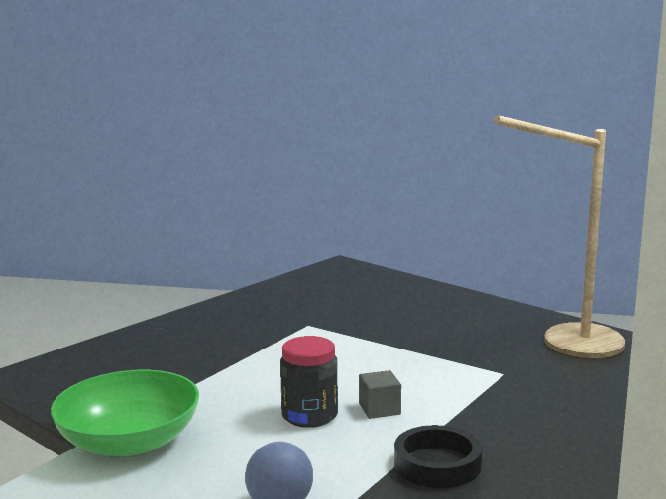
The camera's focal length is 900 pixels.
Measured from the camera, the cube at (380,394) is 110.2 cm away.
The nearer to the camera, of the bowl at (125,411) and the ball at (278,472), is the ball.
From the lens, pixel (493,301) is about 150.6 cm away.
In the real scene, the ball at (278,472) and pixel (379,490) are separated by 12.8 cm, point to point.
